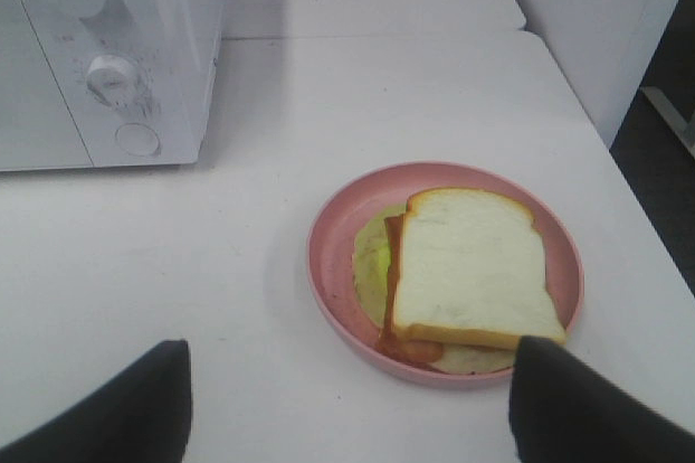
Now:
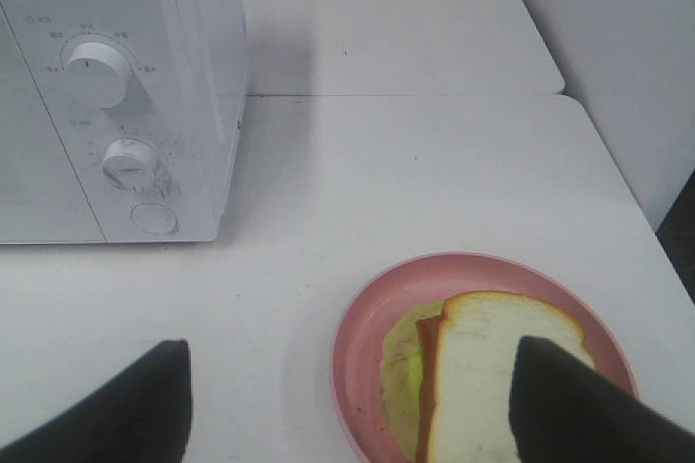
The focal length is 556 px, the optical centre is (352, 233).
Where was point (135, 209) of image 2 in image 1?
[119, 130]
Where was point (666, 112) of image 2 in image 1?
[612, 29]
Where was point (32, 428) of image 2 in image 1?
[34, 323]
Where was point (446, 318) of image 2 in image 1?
[410, 210]
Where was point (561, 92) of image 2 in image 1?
[523, 28]
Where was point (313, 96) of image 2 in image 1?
[286, 38]
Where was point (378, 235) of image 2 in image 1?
[350, 155]
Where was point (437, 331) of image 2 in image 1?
[402, 222]
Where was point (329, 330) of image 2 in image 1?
[305, 235]
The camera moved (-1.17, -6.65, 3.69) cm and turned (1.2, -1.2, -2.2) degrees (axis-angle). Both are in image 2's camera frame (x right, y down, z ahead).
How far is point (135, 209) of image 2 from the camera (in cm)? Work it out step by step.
Same point in image 1: (119, 130)
Lens distortion: small
Without the rotation = (119, 130) rotated by (-1.2, 1.2, 2.2) degrees = (137, 134)
Disparity in y = 134 - 209 = -75 px
Pixels from centre = 134 - 233 = -99 px
Depth = (focal length · move down - pixels from centre · move ahead) / disparity = (556 · (-6.65) - (-99) · 3.69) / (-75) = (-3697.4 - (-365.31)) / (-75) = -3332.09 / (-75) = 44.4 cm
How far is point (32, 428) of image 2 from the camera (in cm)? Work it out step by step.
Same point in image 1: (34, 323)
Lens distortion: small
Without the rotation = (34, 323) rotated by (-1.2, 1.2, 2.2) degrees = (45, 322)
Disparity in y = 322 - 428 = -106 px
Pixels from centre = 322 - 233 = 89 px
Depth = (focal length · move down - pixels from centre · move ahead) / disparity = (556 · (-6.65) - 89 · 3.69) / (-106) = (-3697.4 - 328.41) / (-106) = -4025.81 / (-106) = 38.0 cm
